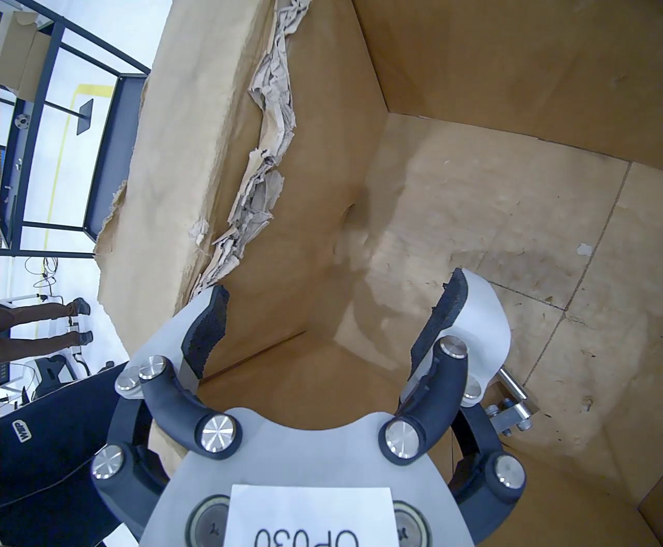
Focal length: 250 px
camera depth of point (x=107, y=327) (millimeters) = 1686
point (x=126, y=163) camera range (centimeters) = 101
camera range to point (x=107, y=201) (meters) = 1.06
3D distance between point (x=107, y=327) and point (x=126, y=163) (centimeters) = 124
